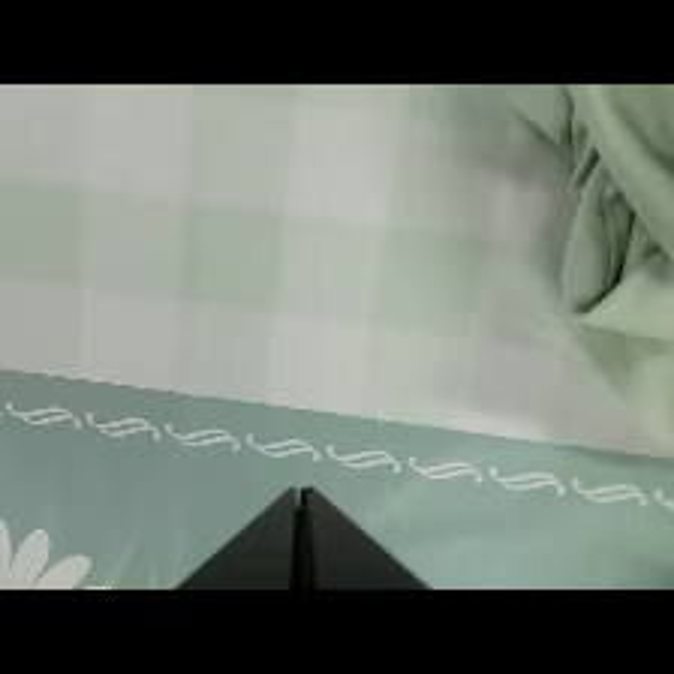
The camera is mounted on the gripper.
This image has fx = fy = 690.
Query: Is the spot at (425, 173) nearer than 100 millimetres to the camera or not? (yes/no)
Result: no
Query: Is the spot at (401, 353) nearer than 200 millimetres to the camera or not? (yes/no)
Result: no
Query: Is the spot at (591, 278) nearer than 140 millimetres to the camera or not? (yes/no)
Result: no
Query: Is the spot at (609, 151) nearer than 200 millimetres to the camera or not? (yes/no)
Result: no
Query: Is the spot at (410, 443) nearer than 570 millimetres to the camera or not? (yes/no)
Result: yes
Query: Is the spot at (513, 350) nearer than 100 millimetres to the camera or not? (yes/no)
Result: no
